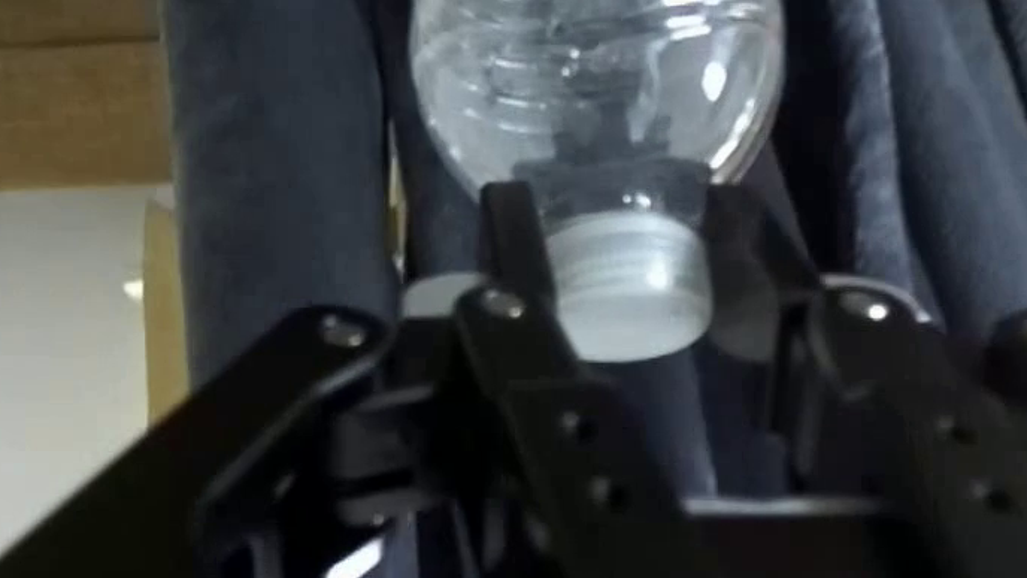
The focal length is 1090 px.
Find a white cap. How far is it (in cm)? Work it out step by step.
Location: (629, 253)
Opposite edges: (620, 211), (642, 359)
Apparent size = sqrt((642 - 620)^2 + (359 - 211)^2) = 150 px
Actual size ≈ 2.3 cm
Distance = focal length * actual size / apparent size = 1090 * 2.3 / 150 = 16.7 cm
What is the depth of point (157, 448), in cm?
10.1
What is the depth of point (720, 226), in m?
0.16
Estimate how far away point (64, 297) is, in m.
1.47
